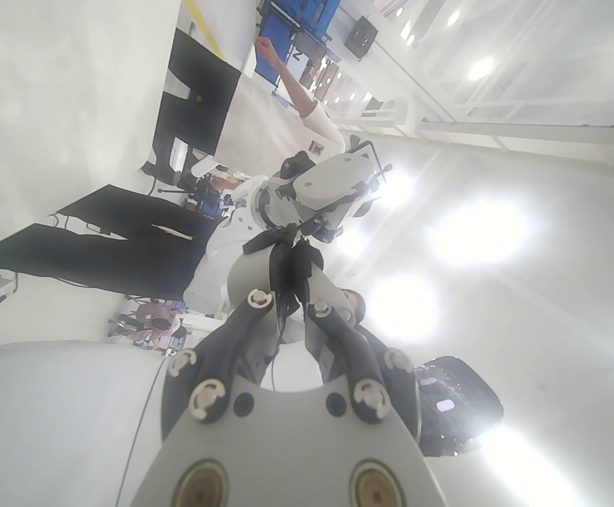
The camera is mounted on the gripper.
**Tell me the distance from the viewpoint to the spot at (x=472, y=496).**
Approx. 74.6 inches

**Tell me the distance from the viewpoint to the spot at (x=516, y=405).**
Approx. 74.4 inches

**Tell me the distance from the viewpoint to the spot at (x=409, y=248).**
Approx. 140.2 inches

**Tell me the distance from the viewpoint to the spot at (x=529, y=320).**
Approx. 78.9 inches

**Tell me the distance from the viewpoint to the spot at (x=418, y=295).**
Approx. 120.4 inches

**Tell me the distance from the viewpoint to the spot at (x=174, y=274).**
Approx. 28.5 inches

